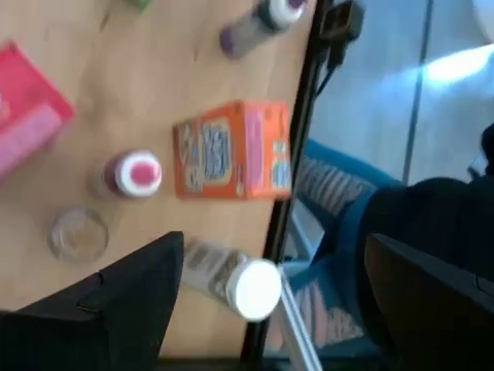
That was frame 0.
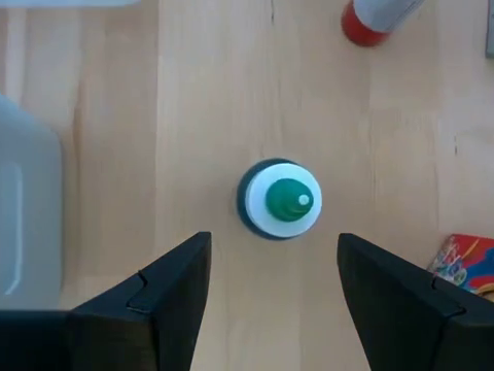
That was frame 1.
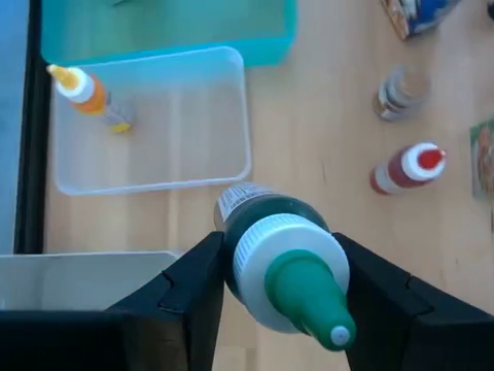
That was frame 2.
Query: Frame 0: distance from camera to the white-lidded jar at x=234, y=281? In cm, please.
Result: about 24.8 centimeters
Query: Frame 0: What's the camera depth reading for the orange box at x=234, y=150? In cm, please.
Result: about 24.0 centimeters
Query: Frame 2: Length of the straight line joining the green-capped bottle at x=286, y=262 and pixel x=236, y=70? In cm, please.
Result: about 33.8 centimeters
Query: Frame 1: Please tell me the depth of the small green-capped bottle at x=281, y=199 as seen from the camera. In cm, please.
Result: about 11.7 centimeters
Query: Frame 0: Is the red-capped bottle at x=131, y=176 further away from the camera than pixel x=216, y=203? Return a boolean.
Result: false
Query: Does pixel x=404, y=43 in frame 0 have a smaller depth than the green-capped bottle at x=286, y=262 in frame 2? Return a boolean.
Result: false
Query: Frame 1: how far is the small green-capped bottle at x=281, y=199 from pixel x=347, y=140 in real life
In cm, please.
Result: about 12.4 centimeters
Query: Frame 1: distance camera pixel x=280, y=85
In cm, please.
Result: about 22.0 centimeters
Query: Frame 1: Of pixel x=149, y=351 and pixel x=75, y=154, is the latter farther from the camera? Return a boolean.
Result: true
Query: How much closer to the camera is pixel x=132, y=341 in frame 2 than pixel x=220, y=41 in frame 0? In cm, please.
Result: 32.1 centimeters
